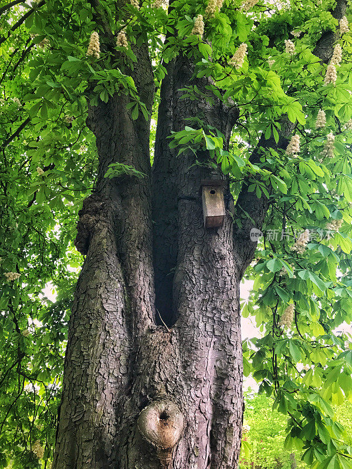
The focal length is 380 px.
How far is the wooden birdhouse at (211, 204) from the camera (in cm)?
240.0
